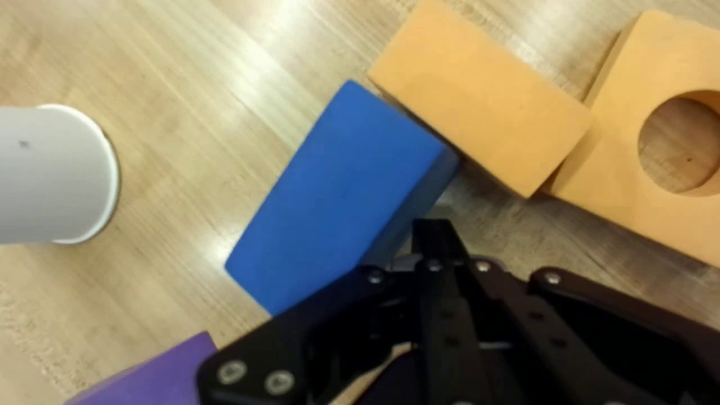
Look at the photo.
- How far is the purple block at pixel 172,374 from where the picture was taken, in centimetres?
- 21.0 cm
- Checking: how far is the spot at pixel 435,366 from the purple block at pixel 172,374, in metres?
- 0.181 m
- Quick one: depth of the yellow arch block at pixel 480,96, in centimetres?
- 15.7 cm
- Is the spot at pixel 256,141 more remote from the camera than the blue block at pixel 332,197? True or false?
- true
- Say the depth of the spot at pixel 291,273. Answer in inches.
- 4.4 in
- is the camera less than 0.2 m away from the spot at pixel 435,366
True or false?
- true
